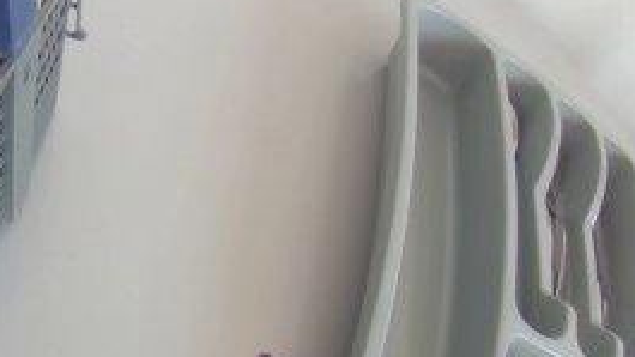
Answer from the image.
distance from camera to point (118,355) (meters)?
0.225 m.
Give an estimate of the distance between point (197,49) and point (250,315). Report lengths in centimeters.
18.2 cm.
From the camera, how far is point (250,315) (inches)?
10.5 in.
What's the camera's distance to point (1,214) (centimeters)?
20.8 cm.
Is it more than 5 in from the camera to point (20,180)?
Yep.
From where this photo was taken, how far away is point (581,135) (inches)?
18.1 in.
